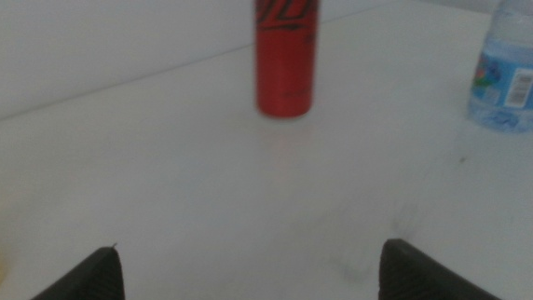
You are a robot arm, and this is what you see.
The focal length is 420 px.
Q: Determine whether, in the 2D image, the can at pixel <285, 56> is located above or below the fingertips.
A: above
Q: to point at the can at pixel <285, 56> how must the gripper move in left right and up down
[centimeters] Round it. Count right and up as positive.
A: 4, 3
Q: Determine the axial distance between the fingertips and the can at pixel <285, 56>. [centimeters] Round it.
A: 27
